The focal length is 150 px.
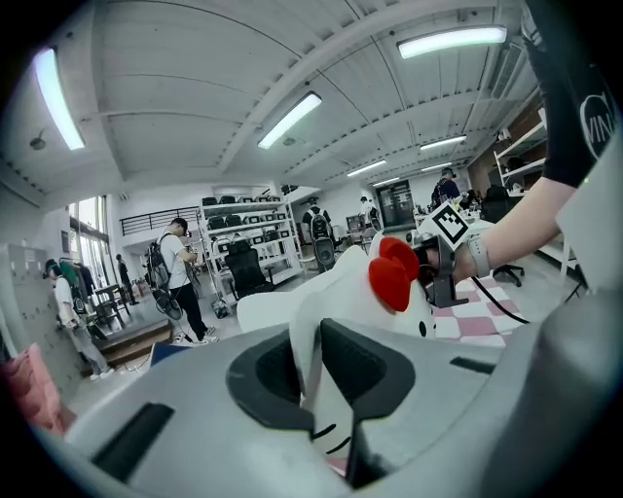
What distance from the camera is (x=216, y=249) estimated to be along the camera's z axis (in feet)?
7.627

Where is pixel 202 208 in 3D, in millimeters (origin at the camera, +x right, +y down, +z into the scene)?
(-1802, -634, 2044)

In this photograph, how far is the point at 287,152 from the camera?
9.737 ft

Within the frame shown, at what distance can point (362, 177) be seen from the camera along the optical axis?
15.756 feet

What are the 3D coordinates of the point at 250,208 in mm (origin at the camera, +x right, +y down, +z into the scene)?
(-1374, -854, 3051)

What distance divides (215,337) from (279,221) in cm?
261.0

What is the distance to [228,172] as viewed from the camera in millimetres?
2924

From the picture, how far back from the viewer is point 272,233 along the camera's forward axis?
3.192m

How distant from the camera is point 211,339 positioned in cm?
148.2

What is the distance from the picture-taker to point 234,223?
2.526 meters

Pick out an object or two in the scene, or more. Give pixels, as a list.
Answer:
- white fabric (310, 339)
- bow (392, 276)

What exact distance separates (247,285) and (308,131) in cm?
290.6

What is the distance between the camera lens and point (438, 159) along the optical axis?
398.9 centimetres

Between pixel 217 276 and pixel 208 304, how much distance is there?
107.8cm

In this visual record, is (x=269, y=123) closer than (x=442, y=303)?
No

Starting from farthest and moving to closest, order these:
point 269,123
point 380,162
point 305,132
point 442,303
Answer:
point 380,162, point 305,132, point 269,123, point 442,303

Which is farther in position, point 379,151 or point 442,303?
point 379,151

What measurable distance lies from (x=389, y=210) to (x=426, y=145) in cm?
261.4
